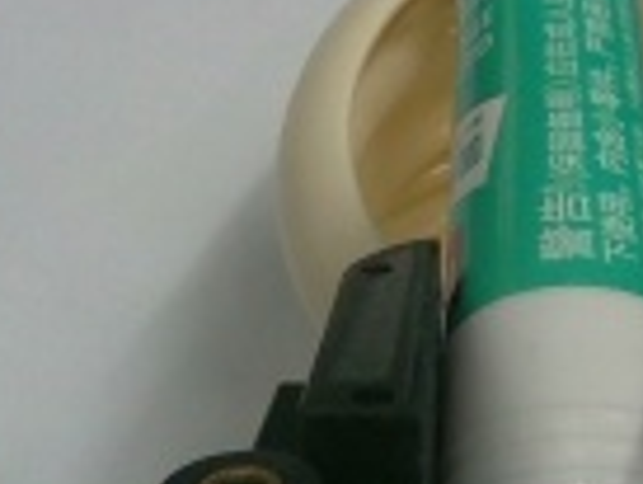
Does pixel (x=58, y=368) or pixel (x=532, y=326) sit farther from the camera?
pixel (x=58, y=368)

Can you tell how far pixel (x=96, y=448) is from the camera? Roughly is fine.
about 25 cm

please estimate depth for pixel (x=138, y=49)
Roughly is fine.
about 29 cm

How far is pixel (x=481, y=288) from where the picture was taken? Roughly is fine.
about 10 cm

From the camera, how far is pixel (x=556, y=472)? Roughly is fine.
about 8 cm

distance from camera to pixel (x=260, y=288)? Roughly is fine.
about 26 cm

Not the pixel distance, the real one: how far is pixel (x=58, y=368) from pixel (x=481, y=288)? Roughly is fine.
about 18 cm

